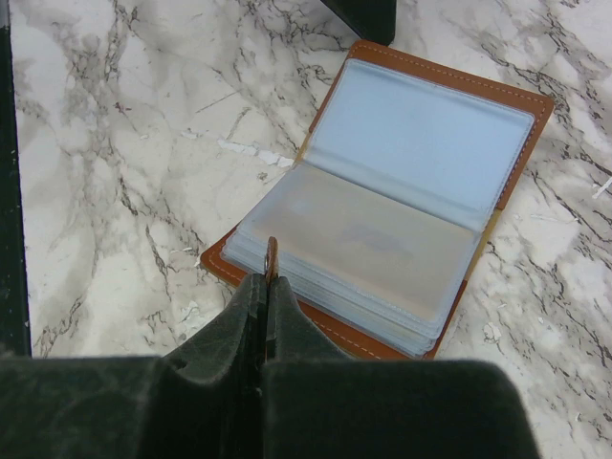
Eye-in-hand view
1. Camera-to-surface at 66,300 range?
Options: 217 mm | 425 mm
217 mm
2. does the camera sit more than 10 mm from the surface at 37,398
Options: Yes | No
Yes
3. What is the depth value of the surface at 40,225?
Options: 430 mm | 239 mm
239 mm
4. Estimate depth: the surface at 412,338.
Options: 387 mm | 153 mm | 243 mm | 616 mm
153 mm
5. Give me the direct distance from the surface at 69,292 to the surface at 37,398.
Options: 394 mm | 713 mm | 1288 mm | 218 mm
218 mm
6. what is distance of the surface at 110,180 to the camera
Options: 245 mm | 392 mm
245 mm
7. In three-dimensional space, how far apart are the surface at 110,180 and the surface at 412,338?
Options: 497 mm | 195 mm | 793 mm | 312 mm
195 mm
